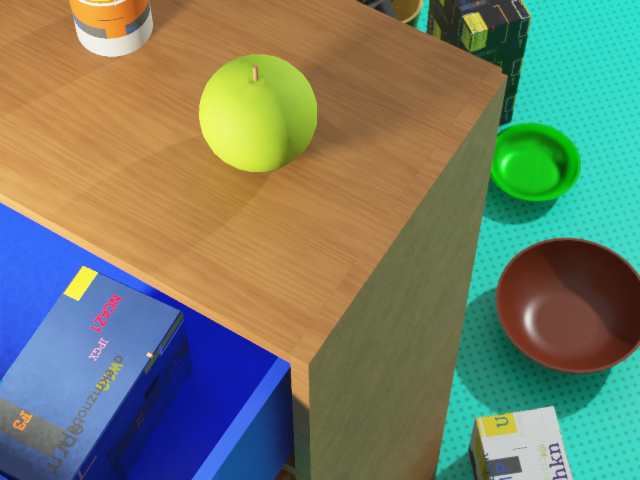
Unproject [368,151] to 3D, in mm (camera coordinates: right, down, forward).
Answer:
(25, -46, 725)

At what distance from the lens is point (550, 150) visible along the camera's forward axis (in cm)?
142.9

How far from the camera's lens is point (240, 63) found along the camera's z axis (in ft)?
2.263

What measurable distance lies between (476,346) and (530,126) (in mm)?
253

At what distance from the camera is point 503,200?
1.405 metres

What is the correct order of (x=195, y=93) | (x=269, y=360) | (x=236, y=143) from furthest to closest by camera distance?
(x=269, y=360), (x=195, y=93), (x=236, y=143)

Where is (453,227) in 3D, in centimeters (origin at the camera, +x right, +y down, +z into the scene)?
(7.8, -0.7, 80.8)

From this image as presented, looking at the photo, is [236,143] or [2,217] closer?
[236,143]

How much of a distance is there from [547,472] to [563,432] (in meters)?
0.106

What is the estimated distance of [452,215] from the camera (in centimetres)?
79.1

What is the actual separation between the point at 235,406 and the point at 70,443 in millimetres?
121

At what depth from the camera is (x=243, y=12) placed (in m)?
0.776

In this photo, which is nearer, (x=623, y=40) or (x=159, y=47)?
(x=159, y=47)

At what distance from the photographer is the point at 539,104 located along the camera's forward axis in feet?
4.822

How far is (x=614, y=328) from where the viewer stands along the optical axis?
131.8cm

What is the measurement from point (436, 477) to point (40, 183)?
63.6cm

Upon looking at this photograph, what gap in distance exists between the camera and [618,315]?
4.338 ft

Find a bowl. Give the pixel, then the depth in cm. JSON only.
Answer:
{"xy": [534, 162], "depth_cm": 142.5}
